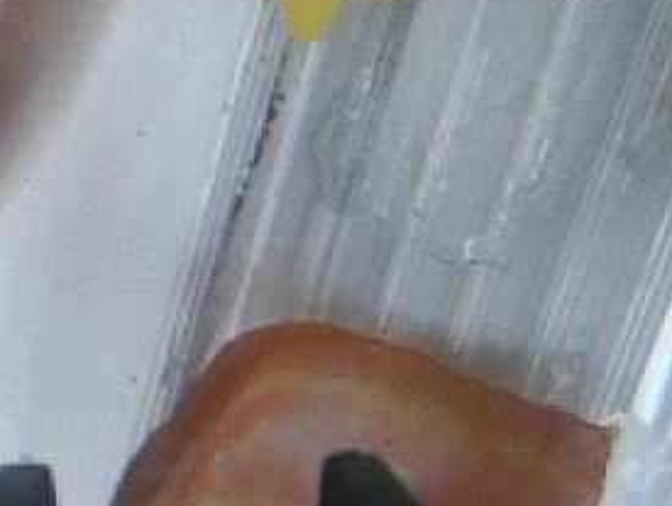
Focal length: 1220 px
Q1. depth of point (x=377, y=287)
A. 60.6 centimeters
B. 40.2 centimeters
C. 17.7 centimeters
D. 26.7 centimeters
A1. C.

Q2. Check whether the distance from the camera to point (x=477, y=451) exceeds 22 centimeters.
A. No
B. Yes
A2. A.

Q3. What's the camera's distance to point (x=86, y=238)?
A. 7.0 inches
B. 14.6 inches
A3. A.

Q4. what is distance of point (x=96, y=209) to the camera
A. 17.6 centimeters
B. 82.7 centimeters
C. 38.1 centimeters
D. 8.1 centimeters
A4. A.

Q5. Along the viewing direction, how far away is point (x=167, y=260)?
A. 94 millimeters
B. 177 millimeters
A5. B.

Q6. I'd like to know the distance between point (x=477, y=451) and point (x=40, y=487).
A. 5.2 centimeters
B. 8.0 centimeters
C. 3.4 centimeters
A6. B.

